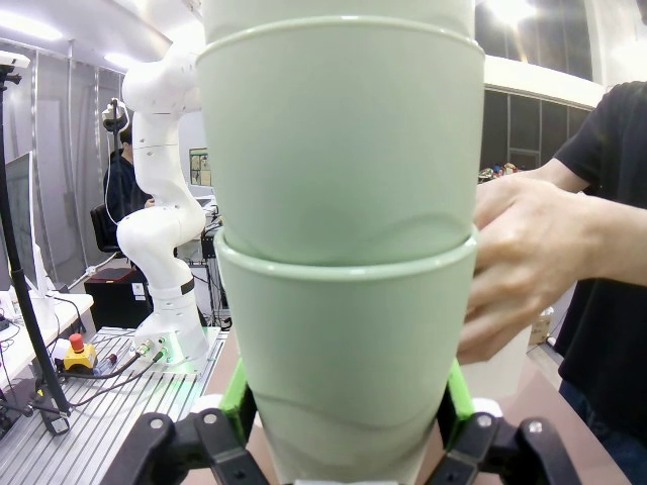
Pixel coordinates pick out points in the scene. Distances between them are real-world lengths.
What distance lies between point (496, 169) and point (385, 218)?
7082 mm

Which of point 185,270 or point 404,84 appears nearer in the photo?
point 404,84

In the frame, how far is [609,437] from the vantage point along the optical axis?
42.8 centimetres

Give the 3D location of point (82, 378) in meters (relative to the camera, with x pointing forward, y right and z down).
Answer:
(0.740, -0.615, 0.313)

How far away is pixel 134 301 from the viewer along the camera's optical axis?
1993mm

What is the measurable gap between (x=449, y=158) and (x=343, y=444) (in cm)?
7.4

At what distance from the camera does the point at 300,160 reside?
0.196ft

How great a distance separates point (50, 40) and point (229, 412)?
4070 mm

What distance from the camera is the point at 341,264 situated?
2.61 inches

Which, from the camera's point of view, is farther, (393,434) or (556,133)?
(556,133)

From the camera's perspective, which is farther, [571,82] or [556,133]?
[556,133]

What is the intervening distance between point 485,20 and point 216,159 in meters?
6.767

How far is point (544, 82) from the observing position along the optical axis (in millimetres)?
5152

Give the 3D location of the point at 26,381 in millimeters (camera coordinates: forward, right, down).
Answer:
(665, -766, 325)

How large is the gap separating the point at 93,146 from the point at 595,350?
4607mm

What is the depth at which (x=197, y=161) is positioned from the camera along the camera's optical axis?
10.032ft

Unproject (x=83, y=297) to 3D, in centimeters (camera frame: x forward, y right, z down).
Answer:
(97.8, -77.3, 13.5)

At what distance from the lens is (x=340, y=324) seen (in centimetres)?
7.0

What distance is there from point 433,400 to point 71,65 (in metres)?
4.312

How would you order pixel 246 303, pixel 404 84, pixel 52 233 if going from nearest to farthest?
pixel 404 84 → pixel 246 303 → pixel 52 233

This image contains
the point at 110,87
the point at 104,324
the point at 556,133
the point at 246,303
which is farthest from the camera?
the point at 556,133

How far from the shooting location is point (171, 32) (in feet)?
9.750

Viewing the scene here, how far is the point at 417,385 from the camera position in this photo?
0.081 m
